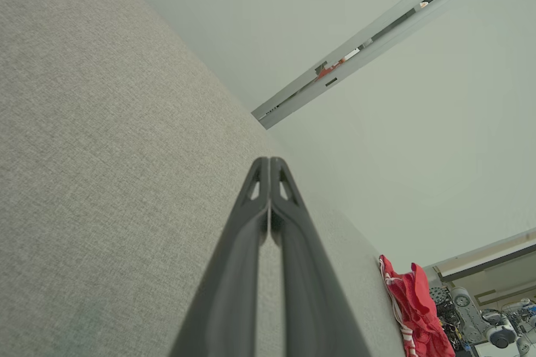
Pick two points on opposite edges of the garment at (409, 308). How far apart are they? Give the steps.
True size ≈ 8.0 cm
Endpoints: (394, 314), (432, 300)
Size in pixels = √((432 - 394)² + (314 - 300)²) = 40 px
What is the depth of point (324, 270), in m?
0.061
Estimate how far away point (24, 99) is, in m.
0.177
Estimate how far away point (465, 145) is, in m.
0.804
